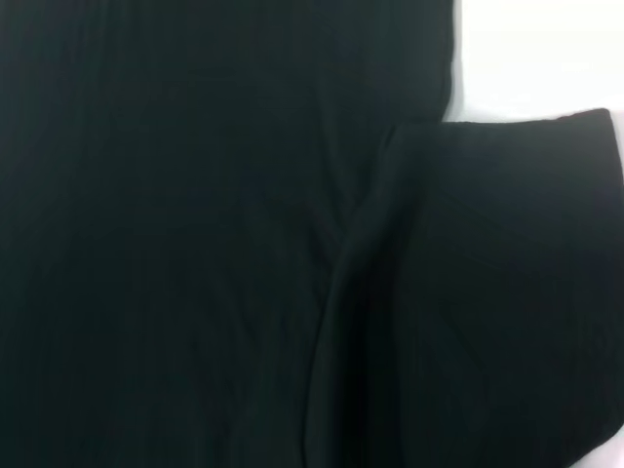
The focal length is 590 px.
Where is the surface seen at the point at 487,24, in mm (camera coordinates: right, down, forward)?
(81, -101, 287)

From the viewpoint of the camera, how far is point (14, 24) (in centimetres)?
49.0

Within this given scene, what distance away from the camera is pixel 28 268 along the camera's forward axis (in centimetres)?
38.0

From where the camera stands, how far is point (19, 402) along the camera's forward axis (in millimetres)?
345

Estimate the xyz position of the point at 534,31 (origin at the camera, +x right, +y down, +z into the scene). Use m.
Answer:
(0.100, -0.094, 0.275)

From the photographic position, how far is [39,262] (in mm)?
377

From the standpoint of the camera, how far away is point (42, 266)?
37.5 cm

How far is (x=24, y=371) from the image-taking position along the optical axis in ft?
1.152

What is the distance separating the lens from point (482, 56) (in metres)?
0.283

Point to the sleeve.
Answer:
[487,293]

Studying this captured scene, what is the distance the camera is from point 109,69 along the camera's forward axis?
41.0cm
